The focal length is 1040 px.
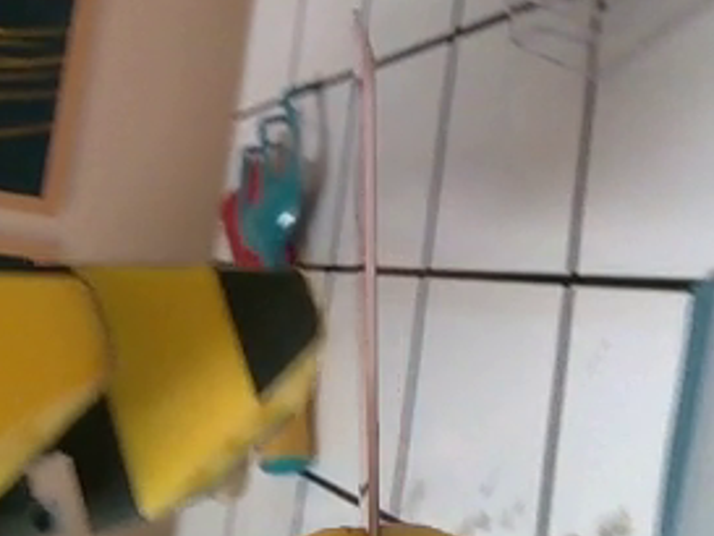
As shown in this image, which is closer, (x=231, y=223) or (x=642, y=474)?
(x=642, y=474)

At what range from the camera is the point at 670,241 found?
11.45 inches

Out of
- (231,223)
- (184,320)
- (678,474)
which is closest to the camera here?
(184,320)

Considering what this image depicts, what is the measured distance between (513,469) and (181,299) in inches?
6.67

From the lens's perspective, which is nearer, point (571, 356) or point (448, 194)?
point (571, 356)

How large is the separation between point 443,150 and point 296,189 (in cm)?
13.3

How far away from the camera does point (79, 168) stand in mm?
729

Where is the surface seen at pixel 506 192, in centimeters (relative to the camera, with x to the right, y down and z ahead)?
(5.4, -2.8, 37.3)

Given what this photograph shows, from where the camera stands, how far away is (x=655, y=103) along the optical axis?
304 mm

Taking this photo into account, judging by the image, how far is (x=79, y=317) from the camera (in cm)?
14.2

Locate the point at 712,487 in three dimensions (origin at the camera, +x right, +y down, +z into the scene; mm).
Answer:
(86, 53, 252)

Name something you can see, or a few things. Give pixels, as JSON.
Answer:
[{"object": "red credit card", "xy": [375, 273]}]

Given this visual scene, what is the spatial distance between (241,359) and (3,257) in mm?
547

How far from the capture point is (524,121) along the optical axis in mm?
368

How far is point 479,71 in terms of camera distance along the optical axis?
40.3 centimetres

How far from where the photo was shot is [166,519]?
0.749m

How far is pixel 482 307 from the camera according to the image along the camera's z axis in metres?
0.378

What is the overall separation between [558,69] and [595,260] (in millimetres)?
73
